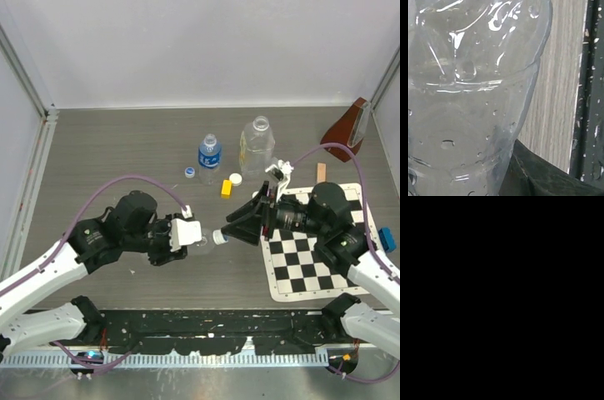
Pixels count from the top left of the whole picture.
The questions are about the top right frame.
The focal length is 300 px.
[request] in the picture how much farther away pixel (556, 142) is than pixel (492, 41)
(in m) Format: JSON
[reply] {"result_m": 0.241}
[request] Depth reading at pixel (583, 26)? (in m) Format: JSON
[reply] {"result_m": 0.311}
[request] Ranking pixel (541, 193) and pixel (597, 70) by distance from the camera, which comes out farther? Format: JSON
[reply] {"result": "pixel (597, 70)"}
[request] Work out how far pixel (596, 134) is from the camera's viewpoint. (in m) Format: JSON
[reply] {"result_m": 0.312}
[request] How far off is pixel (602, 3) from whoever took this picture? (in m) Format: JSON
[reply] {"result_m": 0.312}
